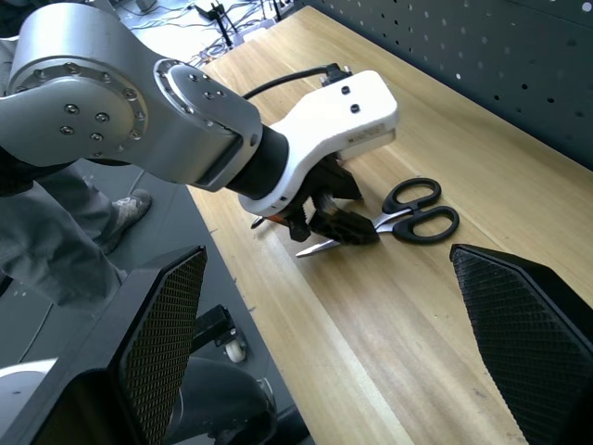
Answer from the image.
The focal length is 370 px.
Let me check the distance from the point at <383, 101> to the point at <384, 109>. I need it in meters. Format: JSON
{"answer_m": 0.006}
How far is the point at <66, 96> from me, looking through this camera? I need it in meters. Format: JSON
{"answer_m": 0.159}
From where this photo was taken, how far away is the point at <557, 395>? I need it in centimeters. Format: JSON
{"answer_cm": 6.5}
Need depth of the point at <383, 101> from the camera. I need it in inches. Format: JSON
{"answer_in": 8.7}
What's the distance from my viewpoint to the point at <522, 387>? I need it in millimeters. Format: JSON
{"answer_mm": 74}
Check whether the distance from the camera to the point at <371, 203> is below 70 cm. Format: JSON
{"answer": true}
